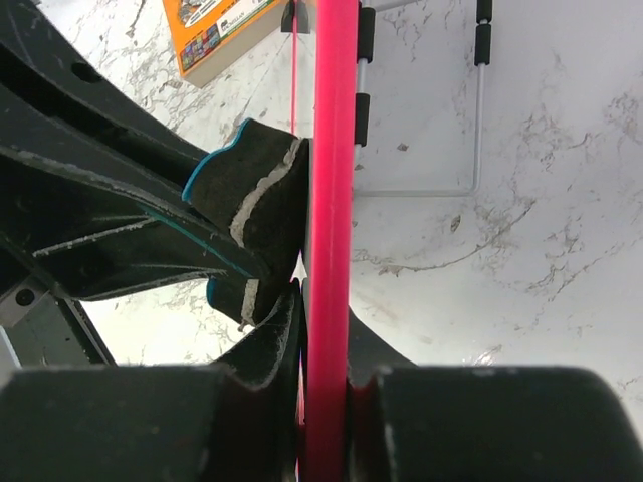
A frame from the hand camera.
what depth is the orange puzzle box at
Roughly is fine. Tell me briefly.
The orange puzzle box sits about 40 cm away.

